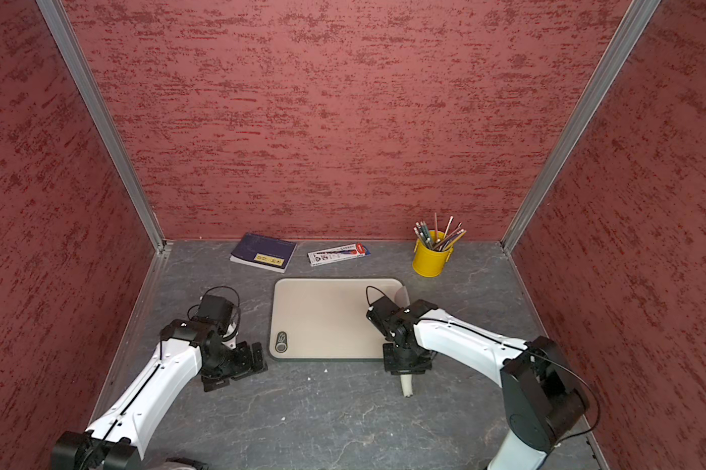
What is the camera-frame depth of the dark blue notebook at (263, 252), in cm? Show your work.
Physical size ≈ 17.8 cm
Opposite edges: (237, 245), (289, 258)
Size in pixels = √((289 − 237)² + (258 − 245)²) = 54 px
Focal length ≈ 370 px
Depth = focal length × physical size / size in pixels = 370 × 17.8 / 54 = 122.0 cm
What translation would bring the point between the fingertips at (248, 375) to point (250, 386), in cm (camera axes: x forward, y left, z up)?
8.8, 1.1, -5.1
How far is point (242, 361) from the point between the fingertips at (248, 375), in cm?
10.3
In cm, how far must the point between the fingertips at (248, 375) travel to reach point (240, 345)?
10.9
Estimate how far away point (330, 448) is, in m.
0.823
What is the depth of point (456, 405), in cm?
89.1
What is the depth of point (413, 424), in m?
0.863
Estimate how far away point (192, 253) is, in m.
1.208
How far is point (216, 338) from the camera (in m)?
0.622
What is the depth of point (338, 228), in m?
1.231
